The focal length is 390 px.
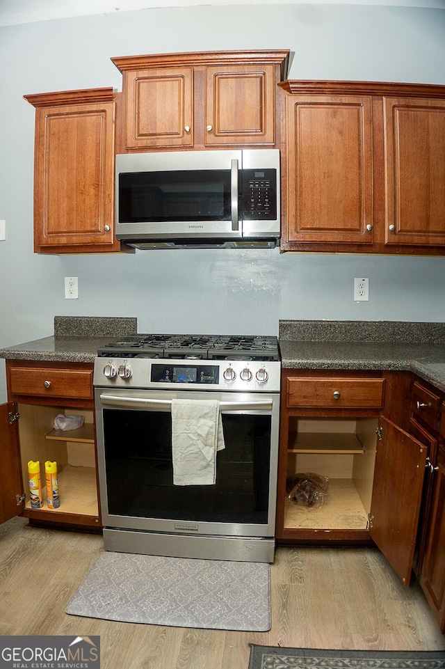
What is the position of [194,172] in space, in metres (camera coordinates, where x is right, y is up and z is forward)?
(-0.13, 0.75, 1.81)

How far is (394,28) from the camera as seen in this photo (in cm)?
206

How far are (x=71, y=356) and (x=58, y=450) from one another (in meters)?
0.76

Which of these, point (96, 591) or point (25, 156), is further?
point (25, 156)

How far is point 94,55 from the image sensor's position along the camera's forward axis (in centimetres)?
219

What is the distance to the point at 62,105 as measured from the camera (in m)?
1.93

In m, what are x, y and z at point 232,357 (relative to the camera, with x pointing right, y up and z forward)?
(0.04, -0.10, 1.62)

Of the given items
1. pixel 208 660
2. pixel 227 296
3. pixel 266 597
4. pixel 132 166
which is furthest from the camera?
pixel 227 296

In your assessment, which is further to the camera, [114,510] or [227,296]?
[227,296]

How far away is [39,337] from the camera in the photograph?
2.39 m

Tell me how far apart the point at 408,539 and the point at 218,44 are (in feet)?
8.25

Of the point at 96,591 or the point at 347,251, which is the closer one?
the point at 96,591

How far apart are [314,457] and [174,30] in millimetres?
2463

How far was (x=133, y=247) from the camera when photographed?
2.10 m

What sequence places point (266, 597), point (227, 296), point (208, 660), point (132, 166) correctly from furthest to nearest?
point (227, 296) → point (132, 166) → point (266, 597) → point (208, 660)

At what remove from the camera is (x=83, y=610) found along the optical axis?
144 centimetres

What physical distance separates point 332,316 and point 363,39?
147cm

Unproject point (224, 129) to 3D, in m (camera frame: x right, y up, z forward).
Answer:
(0.01, 0.96, 1.83)

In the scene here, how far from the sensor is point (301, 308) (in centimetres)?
217

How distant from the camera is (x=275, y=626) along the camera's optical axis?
1396mm

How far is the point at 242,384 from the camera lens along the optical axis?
62.8 inches

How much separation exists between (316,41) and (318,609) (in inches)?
105

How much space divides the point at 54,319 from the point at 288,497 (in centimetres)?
165
